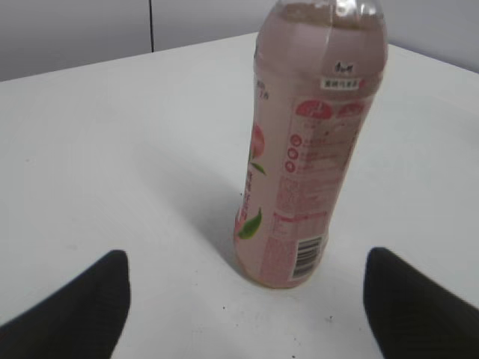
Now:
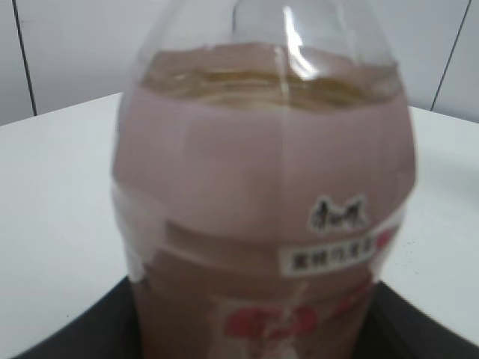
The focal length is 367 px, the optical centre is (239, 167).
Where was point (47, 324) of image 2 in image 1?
[182, 168]
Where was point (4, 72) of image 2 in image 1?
[139, 14]
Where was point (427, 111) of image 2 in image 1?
out of view
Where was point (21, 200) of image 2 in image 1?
[160, 103]
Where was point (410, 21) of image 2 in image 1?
out of view
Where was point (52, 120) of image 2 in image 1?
[174, 54]
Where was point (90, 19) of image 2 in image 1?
out of view
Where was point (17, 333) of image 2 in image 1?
[166, 169]
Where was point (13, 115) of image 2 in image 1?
[140, 50]
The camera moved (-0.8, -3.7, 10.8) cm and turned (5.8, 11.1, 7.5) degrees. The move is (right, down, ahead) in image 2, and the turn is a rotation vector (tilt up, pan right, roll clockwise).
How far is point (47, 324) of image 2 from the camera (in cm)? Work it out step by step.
In image 1: (182, 168)
Lens distortion: small
Without the rotation = (182, 168) rotated by (-5.8, -11.1, -7.5) degrees = (109, 219)
Parallax in y = 219 - 324 = -105 px
Pixels from centre = 219 - 167 = 52 px
Depth = (focal length * move down - pixels from centre * move ahead) / parallax = (367 * (-3.7) - 52 * 10.8) / (-105) = (-1357.9 - 561.6) / (-105) = -1919.5 / (-105) = 18.3 cm
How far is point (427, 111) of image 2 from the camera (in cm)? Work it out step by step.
In image 1: out of view, so can't triangulate
Depth: about 52.8 cm
